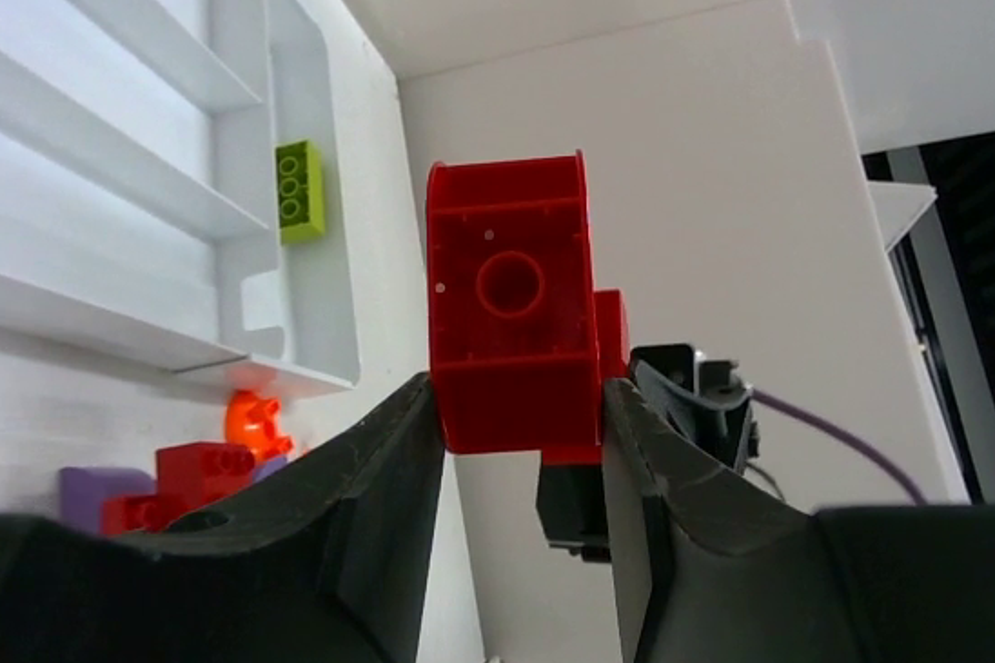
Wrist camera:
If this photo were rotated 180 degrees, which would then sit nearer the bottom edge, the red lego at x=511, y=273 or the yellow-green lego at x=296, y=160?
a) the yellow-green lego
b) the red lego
a
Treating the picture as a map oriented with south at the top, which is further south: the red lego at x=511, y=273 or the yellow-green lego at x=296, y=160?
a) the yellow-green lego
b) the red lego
a
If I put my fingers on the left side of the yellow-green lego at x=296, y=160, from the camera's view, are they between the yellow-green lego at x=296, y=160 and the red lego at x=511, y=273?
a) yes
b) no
b
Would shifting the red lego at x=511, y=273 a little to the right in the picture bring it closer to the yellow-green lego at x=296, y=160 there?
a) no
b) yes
a
